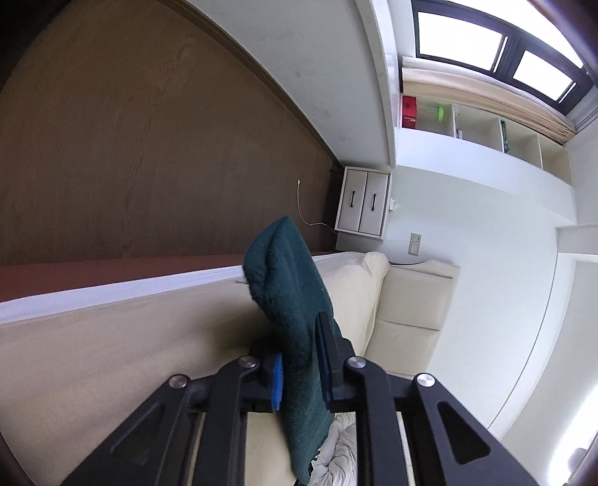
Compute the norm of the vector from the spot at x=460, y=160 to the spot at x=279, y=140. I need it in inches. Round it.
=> 50
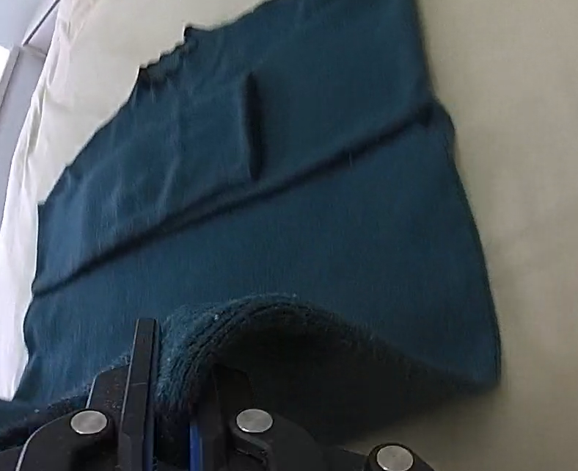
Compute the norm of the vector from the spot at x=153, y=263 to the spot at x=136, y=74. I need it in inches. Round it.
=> 11
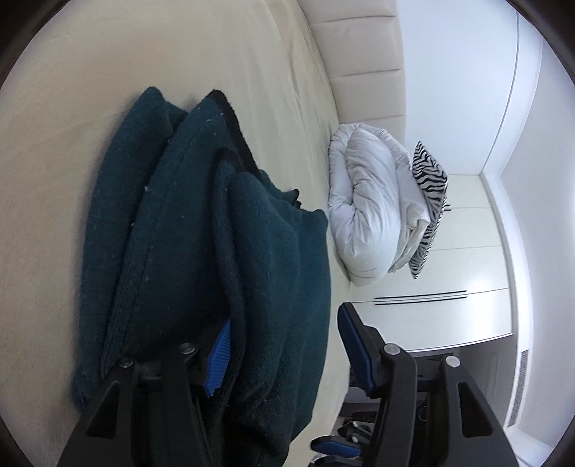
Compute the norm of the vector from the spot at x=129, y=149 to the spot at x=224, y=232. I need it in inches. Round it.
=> 3
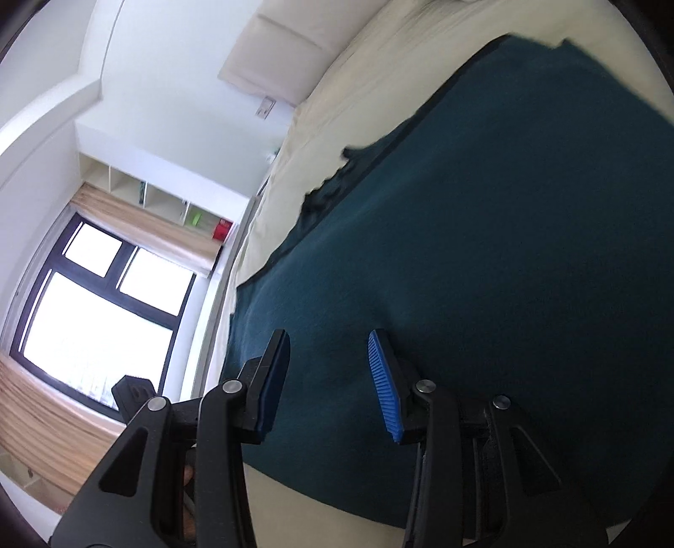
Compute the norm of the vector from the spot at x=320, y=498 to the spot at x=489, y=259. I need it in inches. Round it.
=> 5
